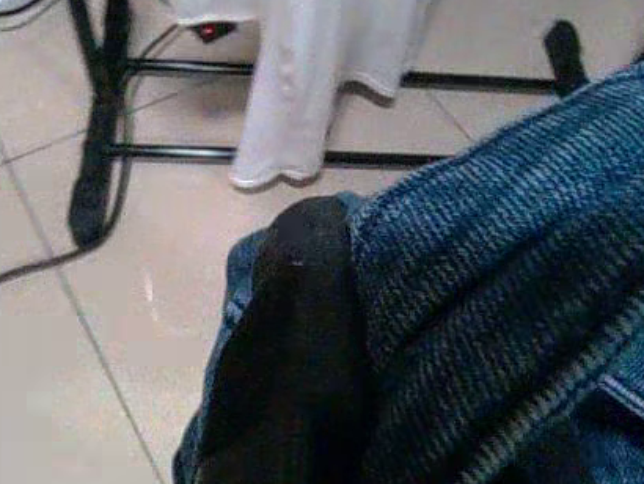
Could you tell me how far apart the spot at pixel column 49, row 32 and the spot at pixel column 333, row 124 really are?
[a] 906 mm
[b] 439 mm
[c] 1871 mm
b

Could you tell me how far apart the spot at pixel column 445, row 120 and the spot at pixel column 95, row 260 really are?
[a] 498 mm
[b] 1009 mm
a

Could you tell me how far apart the spot at pixel column 187, row 60 and the spot at pixel column 352, row 351 really are?
[a] 418 mm
[b] 901 mm
[c] 194 mm
b

Tell me how far into the scene the spot at pixel column 445, row 120 sits, measured from the camera.
[a] 405 mm
[b] 597 mm
[c] 882 mm
[d] 274 mm
c

Give me the depth of the spot at pixel column 362, row 296.
[a] 70 mm
[b] 115 mm
a

Depth check: which is nearer the camera, the spot at pixel column 352, row 351 or the spot at pixel column 333, row 124?
[a] the spot at pixel column 333, row 124
[b] the spot at pixel column 352, row 351
b

